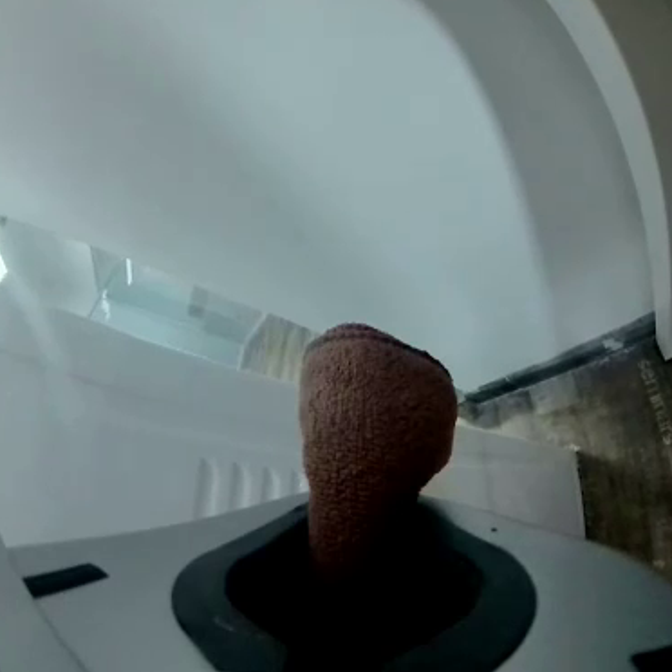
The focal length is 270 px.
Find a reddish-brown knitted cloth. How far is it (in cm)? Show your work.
Pixel: (378, 401)
Edge pixels: (378, 331), (378, 548)
Apparent size = 548 - 331 = 217 px
True size ≈ 6.0 cm
Depth = focal length * true size / apparent size = 270 * 6.0 / 217 = 7.5 cm
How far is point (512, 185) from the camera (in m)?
0.22
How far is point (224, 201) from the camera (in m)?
0.24
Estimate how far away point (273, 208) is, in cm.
25.0
